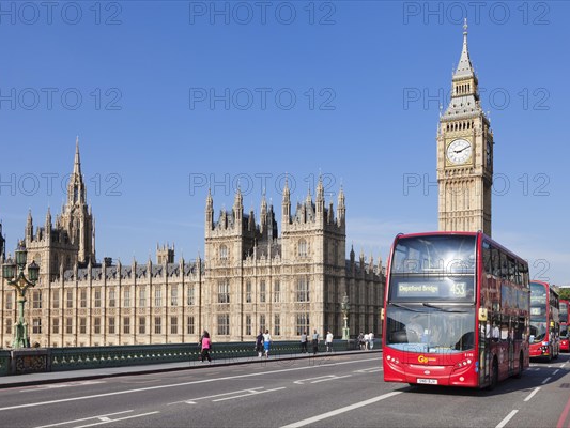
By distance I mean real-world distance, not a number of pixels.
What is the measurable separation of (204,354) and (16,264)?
35.6 ft

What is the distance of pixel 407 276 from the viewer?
70.4ft

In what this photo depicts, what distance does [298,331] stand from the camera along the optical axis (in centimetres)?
7793

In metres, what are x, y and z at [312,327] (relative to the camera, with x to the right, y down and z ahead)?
(2.66, 10.90, 76.41)

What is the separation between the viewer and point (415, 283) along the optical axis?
2135 centimetres

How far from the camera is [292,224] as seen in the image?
78622mm

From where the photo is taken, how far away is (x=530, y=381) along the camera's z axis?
27.4 meters

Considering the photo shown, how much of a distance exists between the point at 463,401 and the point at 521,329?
29.8 feet

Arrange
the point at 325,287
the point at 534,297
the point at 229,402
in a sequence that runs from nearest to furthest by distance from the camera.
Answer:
the point at 229,402 < the point at 534,297 < the point at 325,287

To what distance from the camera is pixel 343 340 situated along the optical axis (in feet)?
202

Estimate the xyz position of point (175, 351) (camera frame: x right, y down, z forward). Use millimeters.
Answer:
(-5392, 6797, 39564)

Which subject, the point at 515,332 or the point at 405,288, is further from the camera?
the point at 515,332

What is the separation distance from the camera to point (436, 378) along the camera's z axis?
69.1 ft

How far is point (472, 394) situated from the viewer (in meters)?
22.4

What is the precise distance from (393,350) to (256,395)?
3.89m

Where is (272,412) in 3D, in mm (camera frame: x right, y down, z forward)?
(-281, 4347, 17504)

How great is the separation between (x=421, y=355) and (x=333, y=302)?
187ft

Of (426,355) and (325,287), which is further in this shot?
(325,287)

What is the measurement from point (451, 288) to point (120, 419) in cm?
942

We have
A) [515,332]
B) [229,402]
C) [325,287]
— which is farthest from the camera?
[325,287]

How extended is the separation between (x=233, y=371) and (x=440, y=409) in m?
15.7

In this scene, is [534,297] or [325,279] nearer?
[534,297]

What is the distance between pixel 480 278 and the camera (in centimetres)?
2091
